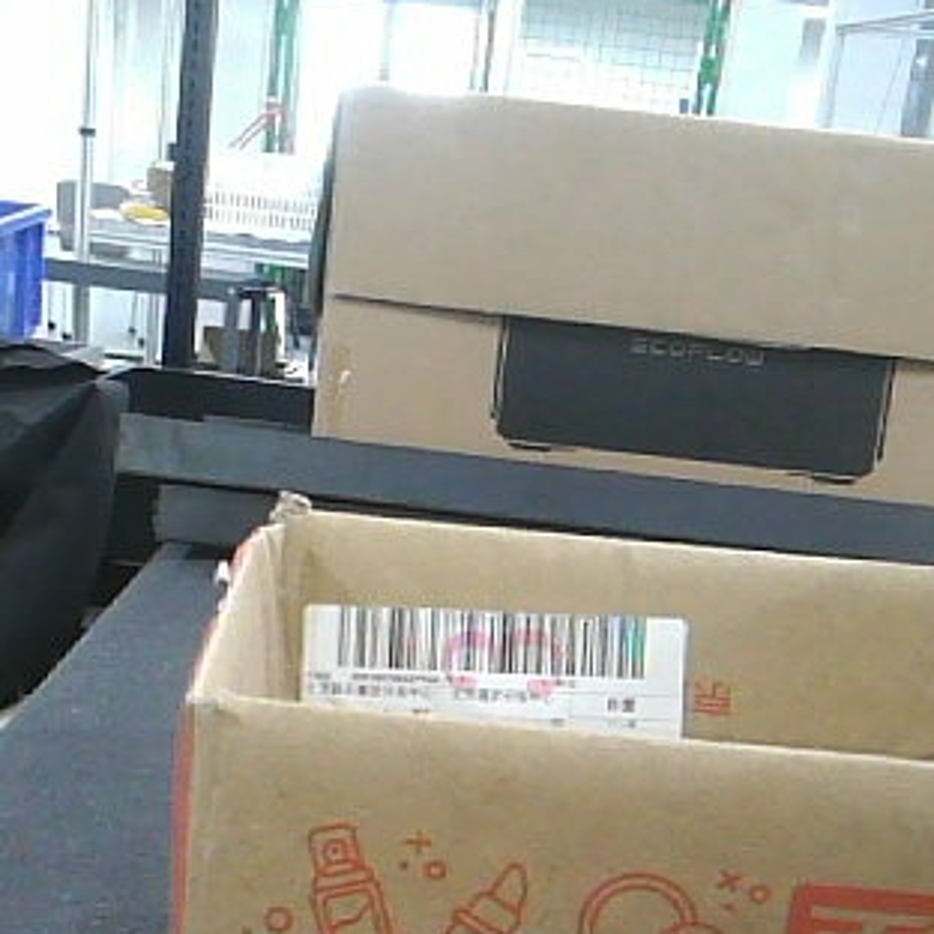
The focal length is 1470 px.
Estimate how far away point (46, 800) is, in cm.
56.8
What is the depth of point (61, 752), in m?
0.616
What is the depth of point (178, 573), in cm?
92.5
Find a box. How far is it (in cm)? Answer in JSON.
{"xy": [648, 294], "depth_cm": 90.0}
